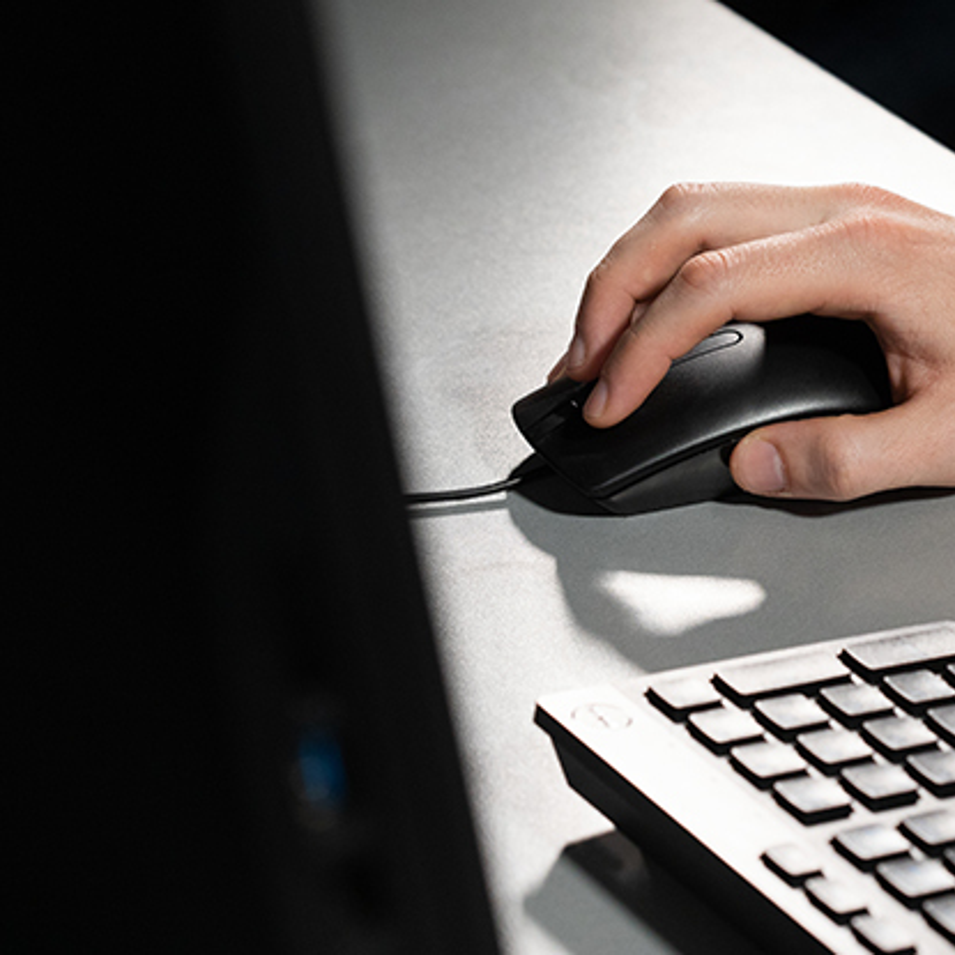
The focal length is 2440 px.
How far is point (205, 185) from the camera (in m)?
0.341
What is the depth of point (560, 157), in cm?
88.7
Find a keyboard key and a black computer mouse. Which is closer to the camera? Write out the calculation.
Keyboard key: pixel (781, 675), depth ≈ 57.8 cm
Black computer mouse: pixel (707, 413), depth ≈ 68.0 cm
Compare the depths: 57.8 < 68.0
Answer: keyboard key
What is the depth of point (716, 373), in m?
0.690
